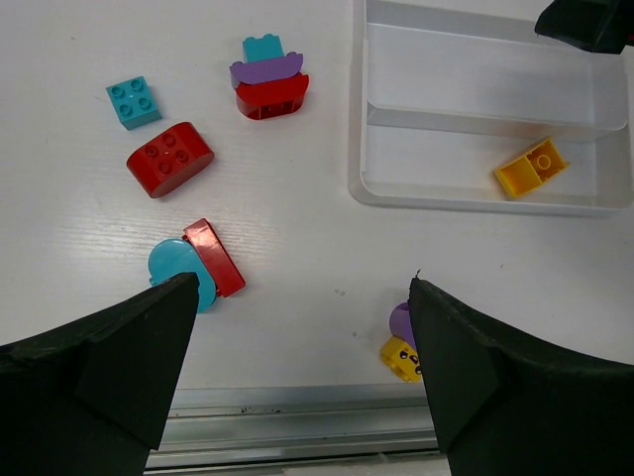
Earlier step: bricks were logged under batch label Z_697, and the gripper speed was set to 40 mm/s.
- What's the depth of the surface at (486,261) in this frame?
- Approx. 37.8cm.
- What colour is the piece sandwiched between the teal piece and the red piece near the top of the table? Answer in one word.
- Purple
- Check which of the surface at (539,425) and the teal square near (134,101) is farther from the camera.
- The teal square near (134,101).
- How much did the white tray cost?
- The photo can't show what the tray cost, so I can't tell.
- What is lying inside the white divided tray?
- A yellow toy brick is lying in the white tray.
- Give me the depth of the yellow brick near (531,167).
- Approx. 34.1cm.
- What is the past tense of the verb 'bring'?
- Brought
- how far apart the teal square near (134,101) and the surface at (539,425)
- Approx. 34.5cm.
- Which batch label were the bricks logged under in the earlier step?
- Z_697
